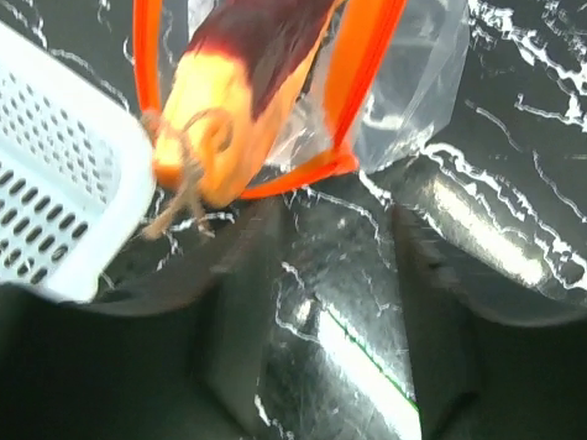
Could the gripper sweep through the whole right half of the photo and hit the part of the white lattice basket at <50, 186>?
No
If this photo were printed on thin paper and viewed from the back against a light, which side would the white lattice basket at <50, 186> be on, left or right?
Right
